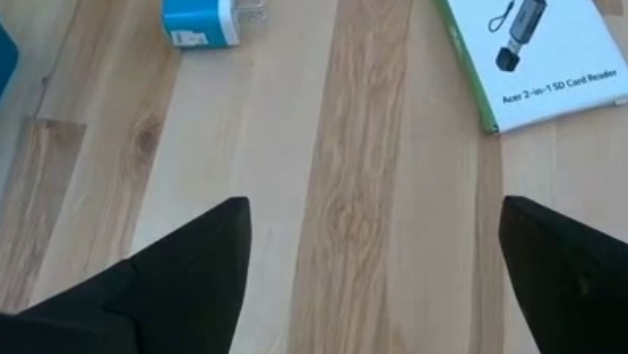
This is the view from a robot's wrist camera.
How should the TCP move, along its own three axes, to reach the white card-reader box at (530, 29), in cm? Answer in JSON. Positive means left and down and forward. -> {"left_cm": -10.5, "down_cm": -1.0, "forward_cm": 20.5}
